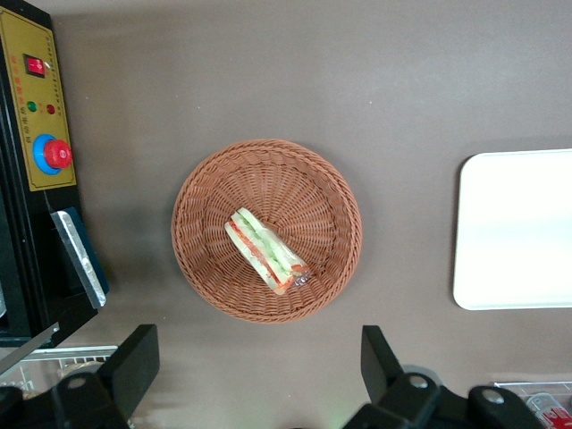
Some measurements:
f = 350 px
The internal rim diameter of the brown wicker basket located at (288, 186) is 27.5cm.
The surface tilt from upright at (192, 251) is 28°.
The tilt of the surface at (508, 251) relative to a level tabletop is 1°.
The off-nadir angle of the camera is 13°.
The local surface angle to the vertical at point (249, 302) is 35°.
